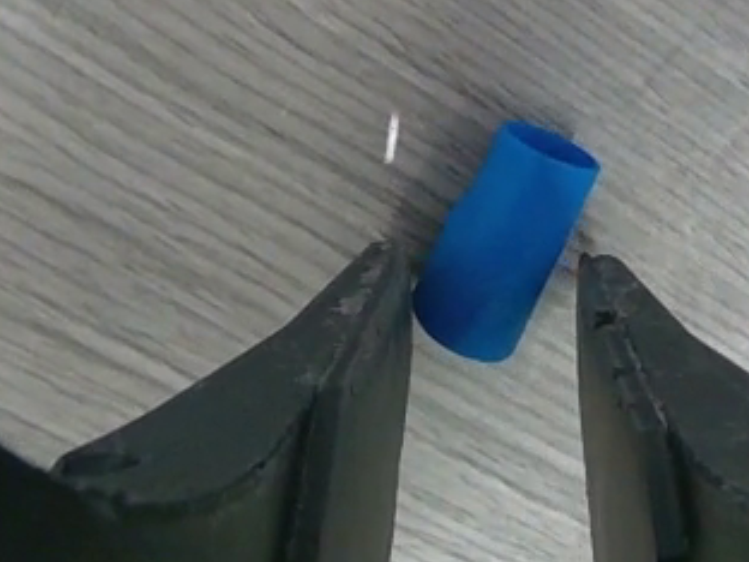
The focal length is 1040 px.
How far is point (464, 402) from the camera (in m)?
0.161
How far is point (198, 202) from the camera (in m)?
0.145
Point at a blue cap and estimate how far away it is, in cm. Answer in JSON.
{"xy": [510, 222], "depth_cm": 13.9}
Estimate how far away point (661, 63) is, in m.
0.146
